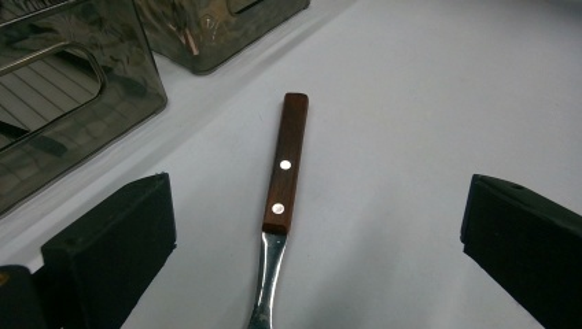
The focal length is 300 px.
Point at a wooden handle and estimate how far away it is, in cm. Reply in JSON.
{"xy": [294, 117], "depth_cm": 18.4}
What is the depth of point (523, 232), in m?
0.070
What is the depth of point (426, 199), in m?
0.165
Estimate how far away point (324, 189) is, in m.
0.166
